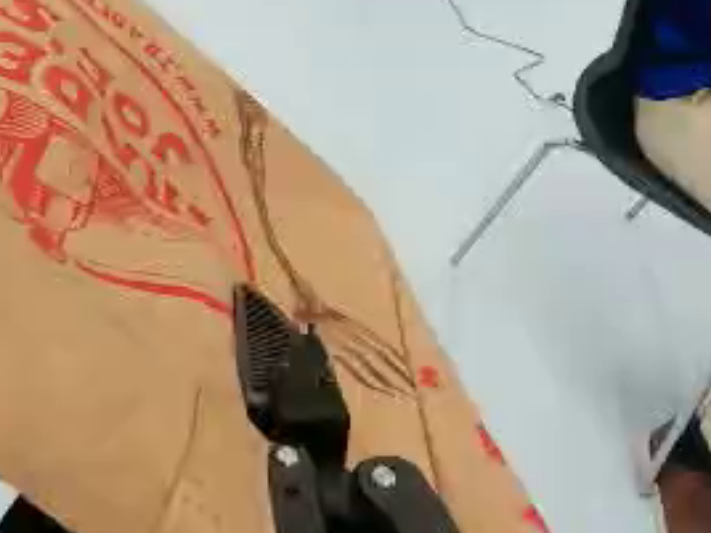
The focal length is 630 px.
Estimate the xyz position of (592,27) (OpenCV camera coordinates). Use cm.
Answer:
(79.4, -82.5, 229.1)

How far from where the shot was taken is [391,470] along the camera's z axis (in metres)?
0.134

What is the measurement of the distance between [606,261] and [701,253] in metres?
0.231

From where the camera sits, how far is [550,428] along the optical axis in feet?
3.777

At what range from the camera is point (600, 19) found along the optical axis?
234.6 cm

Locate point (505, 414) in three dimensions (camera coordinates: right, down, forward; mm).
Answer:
(236, 241, 1151)

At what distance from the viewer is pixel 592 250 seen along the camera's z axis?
58.40 inches

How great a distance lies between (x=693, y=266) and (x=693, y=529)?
2.196 feet

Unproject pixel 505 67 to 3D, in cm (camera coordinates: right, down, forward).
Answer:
(44.6, -61.4, 201.1)

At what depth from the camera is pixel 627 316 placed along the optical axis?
1363 millimetres

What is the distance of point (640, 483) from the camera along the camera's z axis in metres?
1.117

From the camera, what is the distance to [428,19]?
218.7cm

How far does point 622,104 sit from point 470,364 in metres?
0.496

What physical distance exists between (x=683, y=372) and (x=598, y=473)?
31.0 centimetres

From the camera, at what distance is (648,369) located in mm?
1282

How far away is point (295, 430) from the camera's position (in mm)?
143
